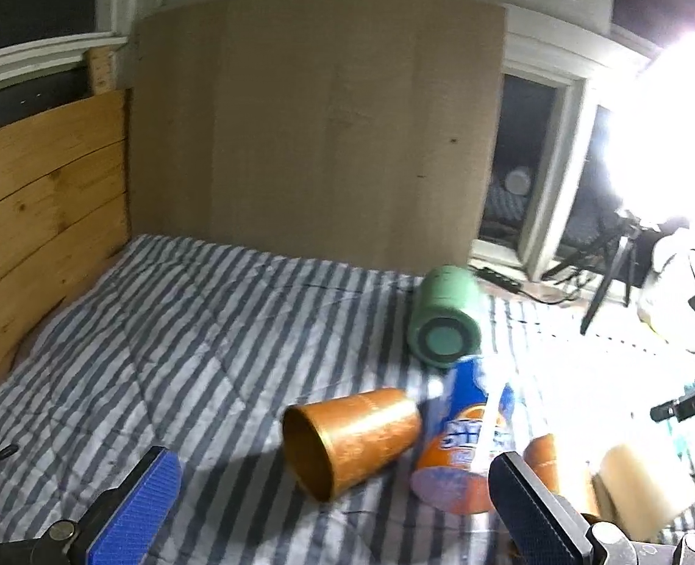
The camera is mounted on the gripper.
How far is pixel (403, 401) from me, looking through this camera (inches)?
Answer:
The camera is 10.5 in from pixel (403, 401).
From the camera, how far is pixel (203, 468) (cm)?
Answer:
It's 25.0 cm away.
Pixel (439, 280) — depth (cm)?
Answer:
Looks like 38.9 cm.
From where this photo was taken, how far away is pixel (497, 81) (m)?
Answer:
About 0.404 m.
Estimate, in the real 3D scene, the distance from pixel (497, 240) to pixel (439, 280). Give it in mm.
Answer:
Roughly 299 mm in a straight line.
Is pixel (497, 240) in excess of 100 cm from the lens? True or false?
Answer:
false
